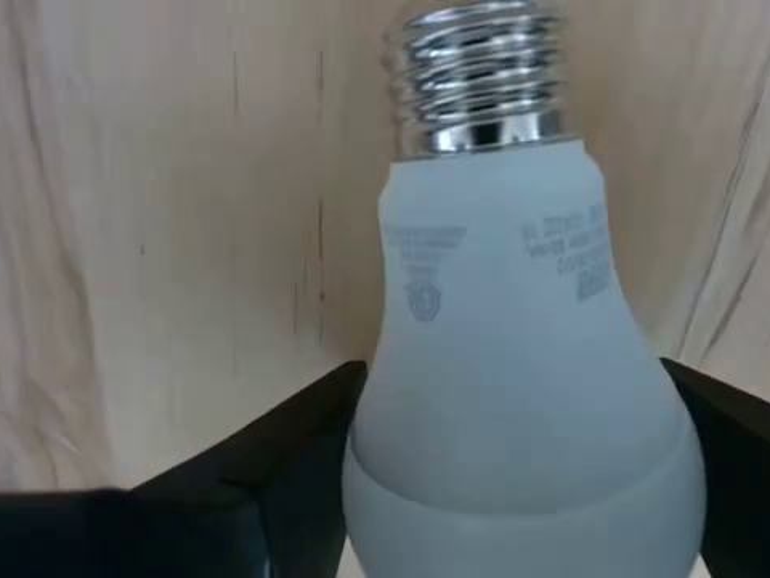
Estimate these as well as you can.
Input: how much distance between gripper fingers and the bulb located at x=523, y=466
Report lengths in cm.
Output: 4.3 centimeters.
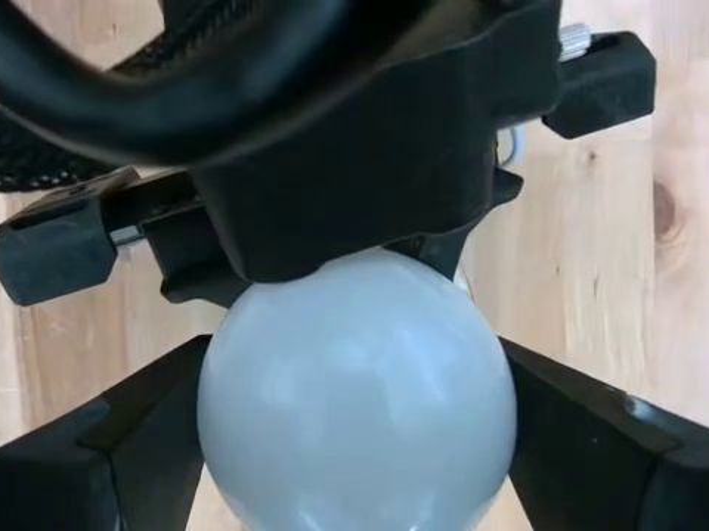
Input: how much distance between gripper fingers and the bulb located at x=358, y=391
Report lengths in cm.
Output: 3.3 centimeters.
